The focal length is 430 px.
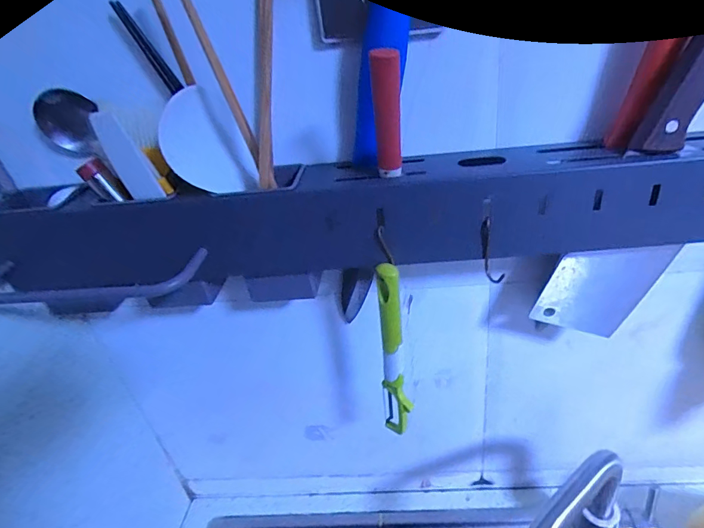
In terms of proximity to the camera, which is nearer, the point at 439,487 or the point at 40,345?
the point at 40,345

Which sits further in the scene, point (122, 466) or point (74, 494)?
point (122, 466)

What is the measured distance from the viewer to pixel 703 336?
404mm

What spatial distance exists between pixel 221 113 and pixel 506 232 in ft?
0.724

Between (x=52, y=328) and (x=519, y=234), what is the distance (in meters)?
0.407

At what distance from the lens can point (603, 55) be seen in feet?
0.944

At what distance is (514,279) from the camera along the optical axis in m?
0.397

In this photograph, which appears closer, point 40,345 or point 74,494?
point 40,345

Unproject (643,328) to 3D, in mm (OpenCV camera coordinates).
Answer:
(289, 63, 409)

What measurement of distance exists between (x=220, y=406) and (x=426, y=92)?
0.471 m

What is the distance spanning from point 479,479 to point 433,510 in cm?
7.4

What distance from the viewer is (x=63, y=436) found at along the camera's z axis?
0.435m

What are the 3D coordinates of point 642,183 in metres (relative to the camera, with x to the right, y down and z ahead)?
(0.198, -0.055, 0.280)

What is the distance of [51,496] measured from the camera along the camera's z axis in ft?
1.391

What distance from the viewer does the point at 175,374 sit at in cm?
53.9

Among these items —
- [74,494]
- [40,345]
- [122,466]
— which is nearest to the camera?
[40,345]

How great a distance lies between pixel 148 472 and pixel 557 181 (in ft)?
1.844

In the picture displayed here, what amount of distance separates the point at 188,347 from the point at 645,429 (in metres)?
0.554

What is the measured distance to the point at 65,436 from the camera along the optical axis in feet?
1.435

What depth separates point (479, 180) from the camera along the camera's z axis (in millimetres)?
289

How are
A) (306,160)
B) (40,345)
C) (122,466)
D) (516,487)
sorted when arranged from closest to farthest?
(306,160), (40,345), (122,466), (516,487)

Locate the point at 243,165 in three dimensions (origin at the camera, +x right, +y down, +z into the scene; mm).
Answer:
(-80, -74, 334)

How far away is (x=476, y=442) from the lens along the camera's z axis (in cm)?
53.0
